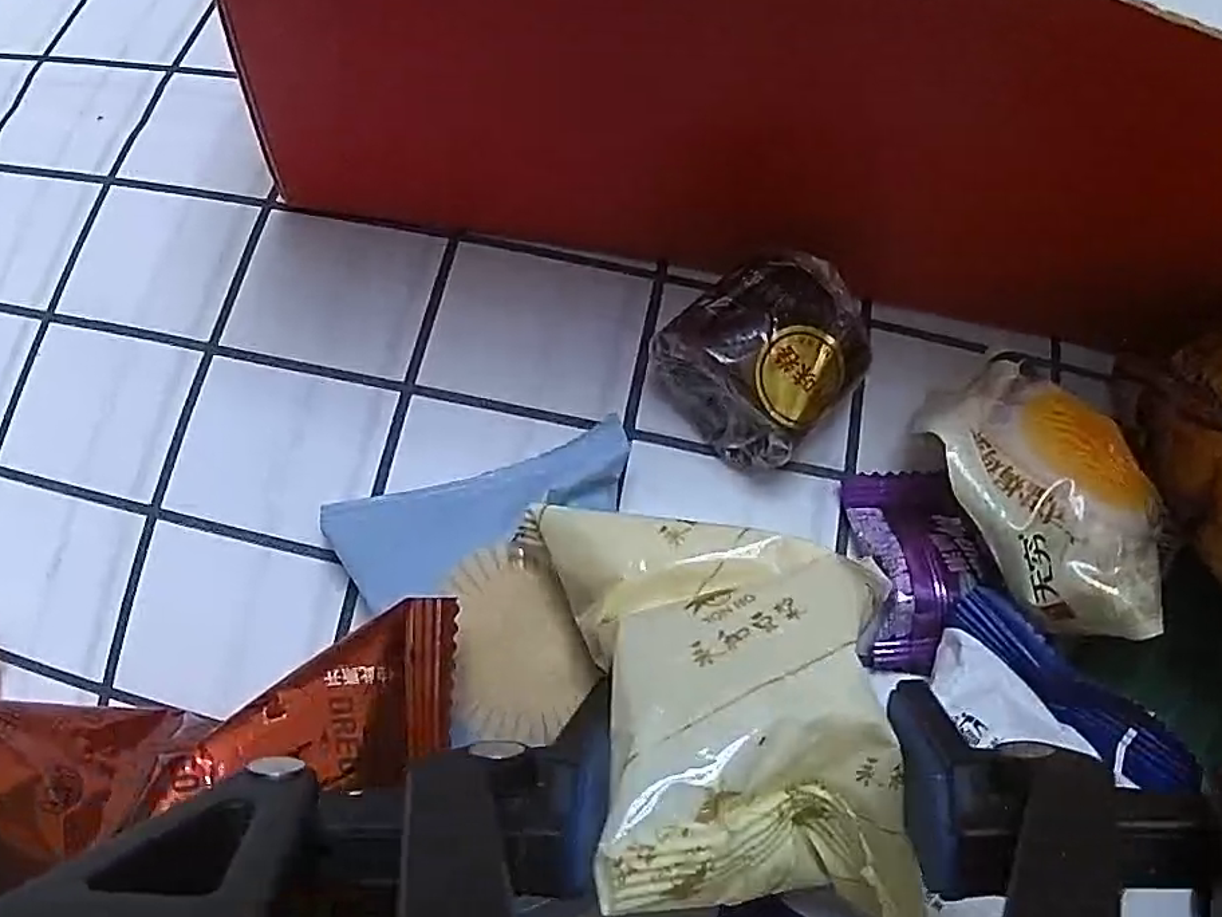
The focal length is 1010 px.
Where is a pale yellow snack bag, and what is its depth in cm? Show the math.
Pixel: (759, 771)
Edge pixels: (614, 751), (885, 716)
Size in pixels = sqrt((885 - 614)^2 + (751 - 716)^2) = 273 px
Actual size ≈ 3.6 cm
Distance = focal length * actual size / size in pixels = 1010 * 3.6 / 273 = 13.3 cm
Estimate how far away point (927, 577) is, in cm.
19.5
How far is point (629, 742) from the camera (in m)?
0.126
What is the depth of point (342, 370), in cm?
19.8
